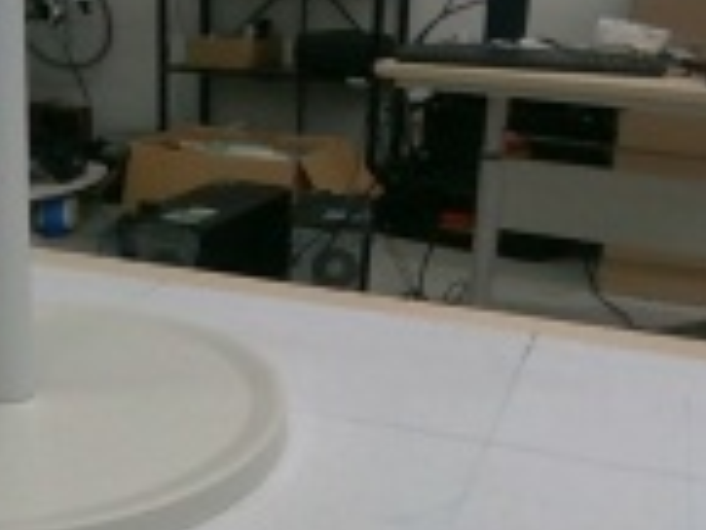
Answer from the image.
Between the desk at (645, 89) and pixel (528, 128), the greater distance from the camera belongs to pixel (528, 128).
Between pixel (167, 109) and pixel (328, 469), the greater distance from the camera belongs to pixel (167, 109).
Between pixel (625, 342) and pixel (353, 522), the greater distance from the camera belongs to pixel (625, 342).
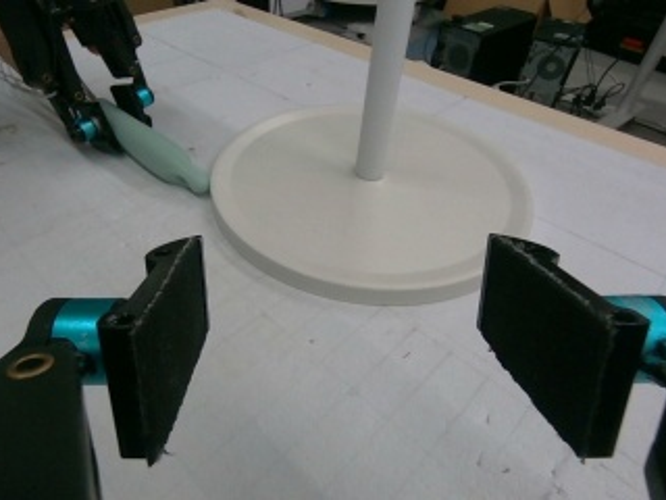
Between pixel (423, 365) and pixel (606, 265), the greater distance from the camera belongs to pixel (606, 265).
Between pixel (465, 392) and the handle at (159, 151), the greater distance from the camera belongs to the handle at (159, 151).
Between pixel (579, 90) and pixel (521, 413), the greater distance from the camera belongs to pixel (579, 90).
